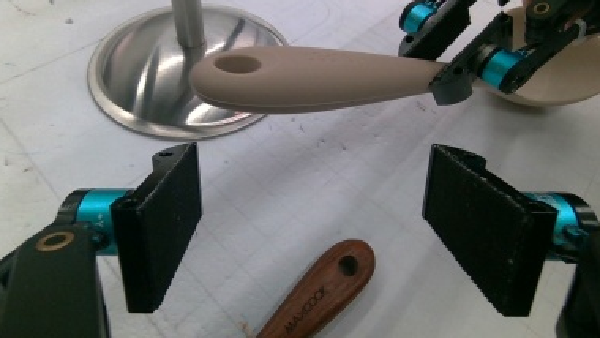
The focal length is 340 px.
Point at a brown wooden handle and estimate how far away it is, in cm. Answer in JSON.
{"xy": [324, 291], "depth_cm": 15.5}
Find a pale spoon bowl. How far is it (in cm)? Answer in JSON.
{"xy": [569, 78], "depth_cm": 23.8}
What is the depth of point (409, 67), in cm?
14.4
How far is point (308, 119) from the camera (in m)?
0.233
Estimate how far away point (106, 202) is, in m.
0.074
